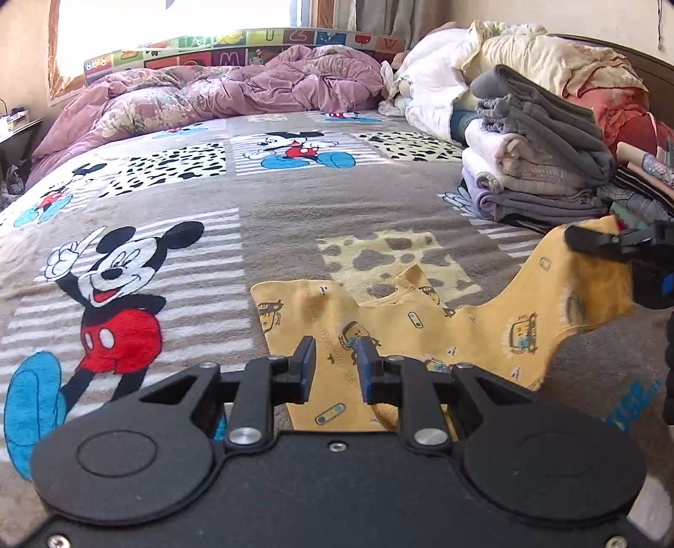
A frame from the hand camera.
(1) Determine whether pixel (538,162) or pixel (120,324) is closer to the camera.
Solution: pixel (120,324)
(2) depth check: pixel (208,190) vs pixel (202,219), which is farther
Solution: pixel (208,190)
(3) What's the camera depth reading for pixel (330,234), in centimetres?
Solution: 36.1
